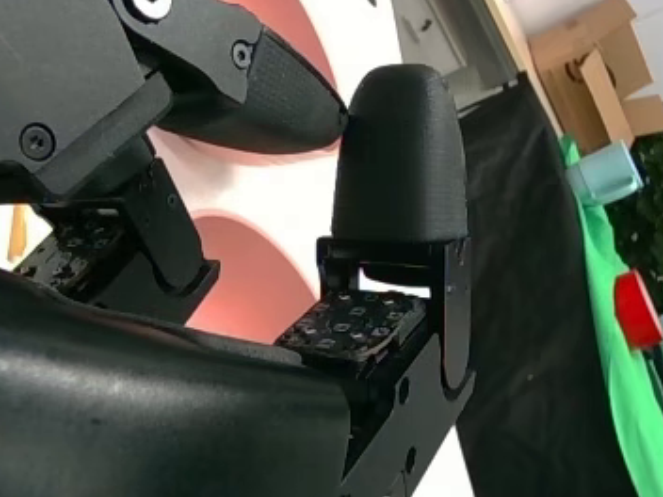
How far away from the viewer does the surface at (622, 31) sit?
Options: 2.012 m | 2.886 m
2.012 m
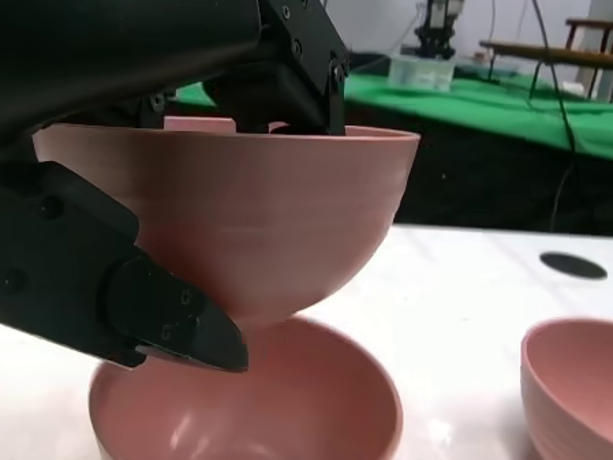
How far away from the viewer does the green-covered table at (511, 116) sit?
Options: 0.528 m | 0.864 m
0.864 m
